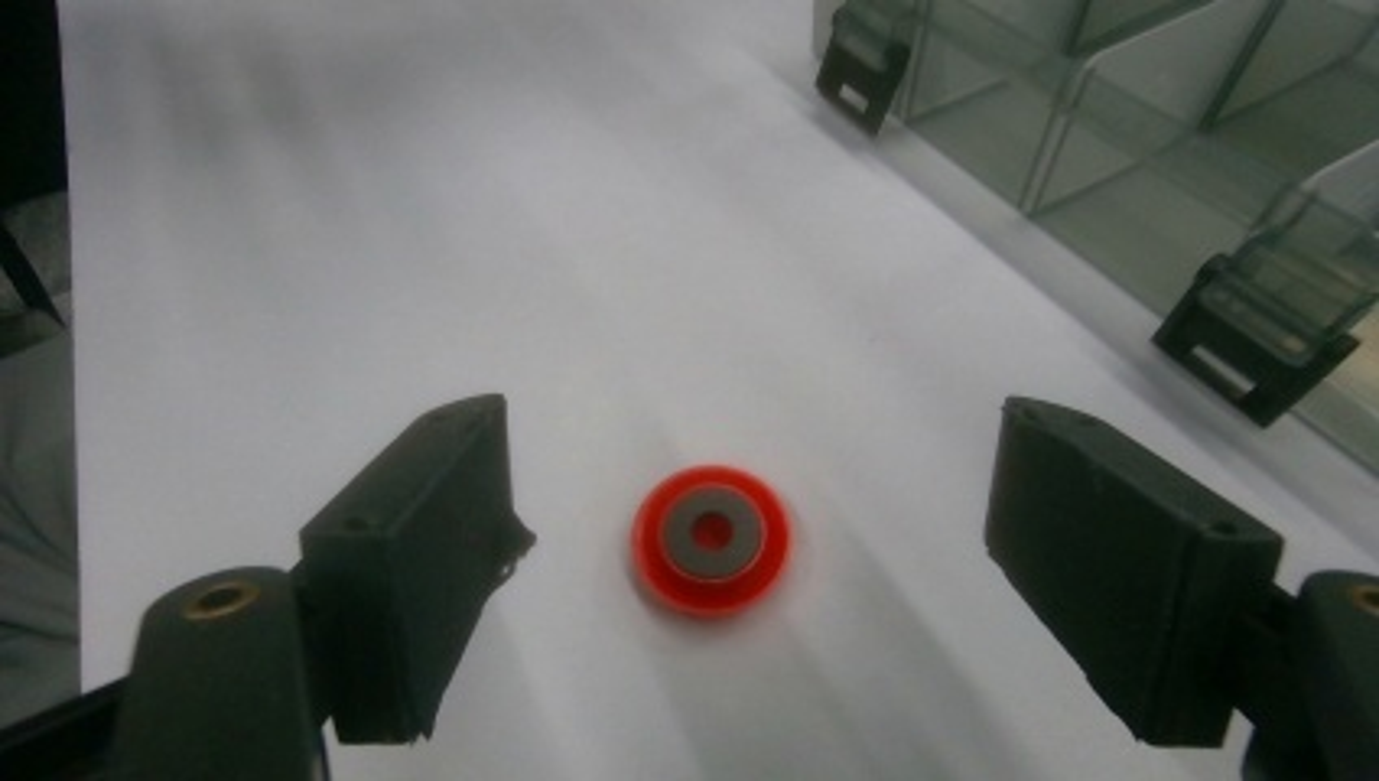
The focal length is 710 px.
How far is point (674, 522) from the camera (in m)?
0.129
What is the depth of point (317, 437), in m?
0.156
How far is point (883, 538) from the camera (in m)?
0.134
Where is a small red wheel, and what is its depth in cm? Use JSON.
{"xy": [710, 528], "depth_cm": 13.0}
